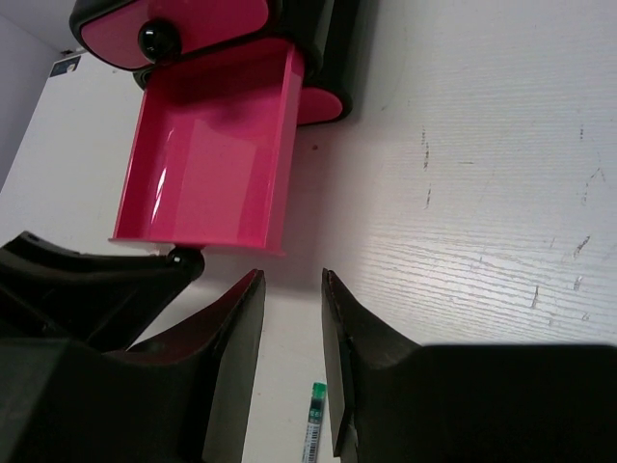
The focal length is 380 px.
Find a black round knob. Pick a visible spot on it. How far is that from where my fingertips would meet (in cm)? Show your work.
Where the fingertips would meet: pixel (292, 279), depth ≈ 14.9 cm
Black round knob: pixel (159, 38), depth ≈ 27.0 cm
Ahead = object depth - fingertip depth = 27.0 - 14.9 = 12.1 cm
Right of the fingertips ≈ -10.2 cm
Down from the fingertips ≈ -16.0 cm
Distance = sqrt(ahead^2 + right^2 + down^2) = sqrt(12.1^2 + (-10.2)^2 + (-16.0)^2) = 22.5 cm
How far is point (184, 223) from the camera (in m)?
0.331
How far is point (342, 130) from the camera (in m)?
0.362
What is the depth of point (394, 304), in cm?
28.8
